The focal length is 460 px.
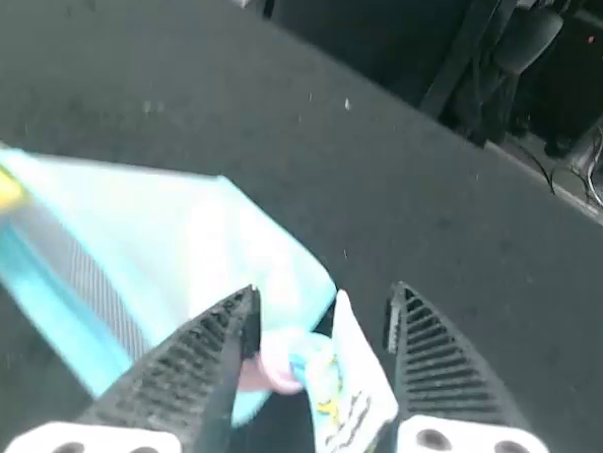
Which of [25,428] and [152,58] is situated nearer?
[25,428]

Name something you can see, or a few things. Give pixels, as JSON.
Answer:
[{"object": "pouch", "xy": [133, 224]}, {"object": "white tag", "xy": [347, 391]}]

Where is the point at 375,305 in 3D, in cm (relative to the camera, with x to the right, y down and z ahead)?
(5.1, 5.4, 31.5)

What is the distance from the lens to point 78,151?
348 millimetres

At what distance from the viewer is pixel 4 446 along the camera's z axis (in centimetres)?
24.5

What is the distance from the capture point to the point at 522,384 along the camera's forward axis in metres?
0.301

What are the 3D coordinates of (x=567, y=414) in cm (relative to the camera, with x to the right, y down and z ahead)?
(17.3, 12.3, 29.5)

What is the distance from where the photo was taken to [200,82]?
0.406 m

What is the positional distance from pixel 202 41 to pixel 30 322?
0.288 meters

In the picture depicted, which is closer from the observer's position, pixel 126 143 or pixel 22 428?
pixel 22 428

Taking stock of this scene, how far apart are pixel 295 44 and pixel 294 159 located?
14.9cm

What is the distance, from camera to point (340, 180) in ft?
1.213

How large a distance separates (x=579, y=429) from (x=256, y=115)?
0.331 meters

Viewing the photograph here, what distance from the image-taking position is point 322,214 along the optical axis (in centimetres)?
34.9

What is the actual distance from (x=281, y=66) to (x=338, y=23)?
32.1cm

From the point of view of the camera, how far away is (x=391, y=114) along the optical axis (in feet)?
1.373

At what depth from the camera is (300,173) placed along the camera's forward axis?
368 millimetres
